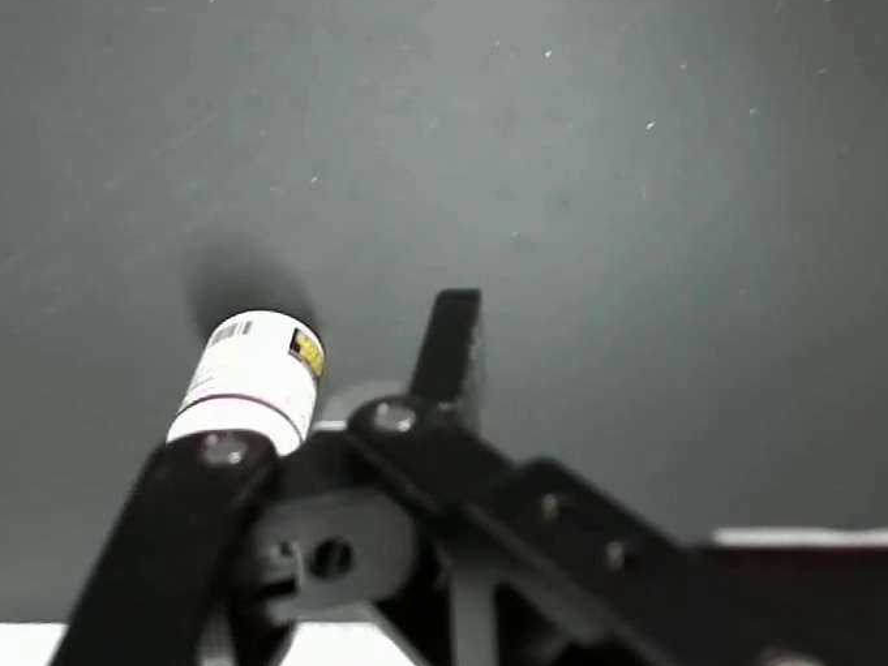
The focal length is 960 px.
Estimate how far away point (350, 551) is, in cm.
11.4
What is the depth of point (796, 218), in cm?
45.3
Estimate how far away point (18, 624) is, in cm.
56.5
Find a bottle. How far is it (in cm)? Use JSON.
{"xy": [252, 374], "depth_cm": 41.6}
